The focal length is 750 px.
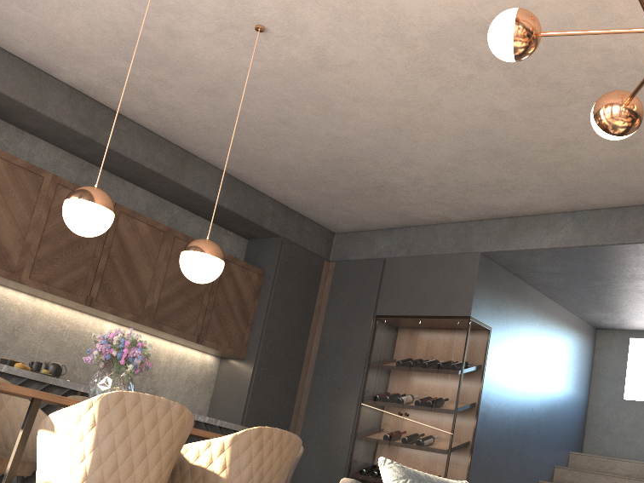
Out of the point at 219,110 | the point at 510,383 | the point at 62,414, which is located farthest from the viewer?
the point at 510,383

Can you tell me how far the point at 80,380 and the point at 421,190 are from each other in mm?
3181

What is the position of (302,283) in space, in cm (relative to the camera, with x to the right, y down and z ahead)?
(-19, 40, 726)

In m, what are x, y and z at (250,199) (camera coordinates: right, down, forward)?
(-0.65, -0.38, 6.85)

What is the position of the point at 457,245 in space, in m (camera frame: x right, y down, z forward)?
(1.18, 0.04, 6.61)

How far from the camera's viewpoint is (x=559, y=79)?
432 cm

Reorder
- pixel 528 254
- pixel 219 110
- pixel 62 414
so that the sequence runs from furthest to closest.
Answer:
pixel 528 254, pixel 219 110, pixel 62 414

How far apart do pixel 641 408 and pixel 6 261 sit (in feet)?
19.7

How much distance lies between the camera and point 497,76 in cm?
440

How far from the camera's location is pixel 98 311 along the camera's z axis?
5851 mm

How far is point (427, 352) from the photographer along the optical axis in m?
6.43

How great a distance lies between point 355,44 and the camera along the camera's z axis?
14.3 feet

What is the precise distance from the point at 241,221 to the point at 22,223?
82.9 inches

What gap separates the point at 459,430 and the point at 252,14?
11.9 feet

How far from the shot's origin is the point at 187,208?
6861mm

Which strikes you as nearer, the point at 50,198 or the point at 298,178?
the point at 50,198

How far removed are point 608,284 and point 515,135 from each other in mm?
2222

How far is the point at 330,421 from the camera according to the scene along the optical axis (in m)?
6.81

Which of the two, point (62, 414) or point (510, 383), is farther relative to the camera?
point (510, 383)

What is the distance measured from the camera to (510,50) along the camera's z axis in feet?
9.23

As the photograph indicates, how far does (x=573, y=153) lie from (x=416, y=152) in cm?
108

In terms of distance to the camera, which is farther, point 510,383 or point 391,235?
point 391,235

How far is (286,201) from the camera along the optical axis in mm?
7064
